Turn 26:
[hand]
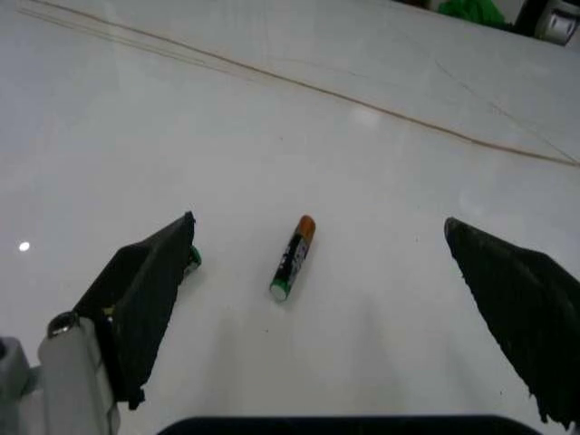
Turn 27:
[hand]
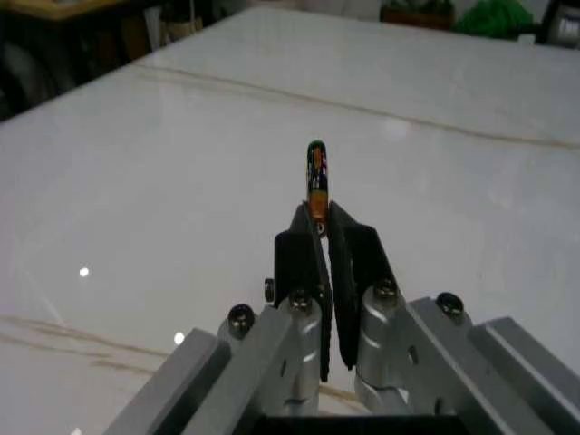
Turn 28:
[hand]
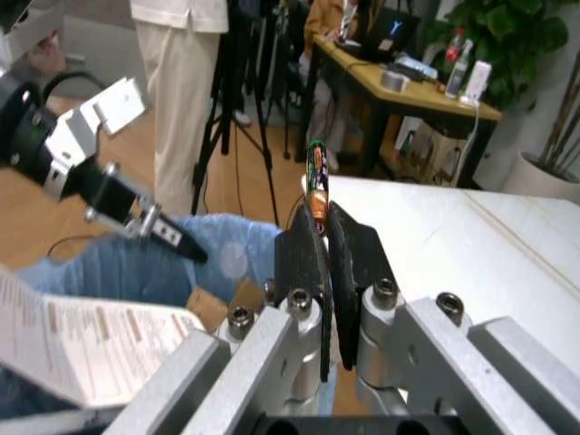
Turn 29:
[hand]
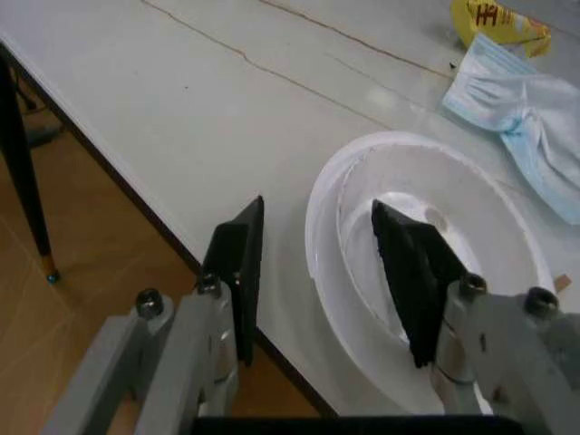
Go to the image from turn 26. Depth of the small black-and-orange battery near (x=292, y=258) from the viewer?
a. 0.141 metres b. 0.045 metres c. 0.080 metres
a
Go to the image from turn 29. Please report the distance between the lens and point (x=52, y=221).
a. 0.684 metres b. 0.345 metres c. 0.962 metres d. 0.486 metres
c
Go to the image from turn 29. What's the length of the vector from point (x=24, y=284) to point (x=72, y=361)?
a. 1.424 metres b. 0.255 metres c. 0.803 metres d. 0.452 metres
b
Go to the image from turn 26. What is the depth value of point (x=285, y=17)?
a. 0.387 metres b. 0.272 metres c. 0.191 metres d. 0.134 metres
a
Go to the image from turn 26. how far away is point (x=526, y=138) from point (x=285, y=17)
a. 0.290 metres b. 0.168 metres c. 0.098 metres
a
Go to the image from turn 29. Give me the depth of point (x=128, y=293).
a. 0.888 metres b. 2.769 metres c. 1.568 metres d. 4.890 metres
a
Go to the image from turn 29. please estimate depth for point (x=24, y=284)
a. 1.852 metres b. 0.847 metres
b
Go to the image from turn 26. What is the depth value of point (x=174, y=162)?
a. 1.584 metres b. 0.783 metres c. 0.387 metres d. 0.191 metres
d
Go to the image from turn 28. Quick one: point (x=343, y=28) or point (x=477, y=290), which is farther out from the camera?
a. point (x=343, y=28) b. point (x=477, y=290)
a
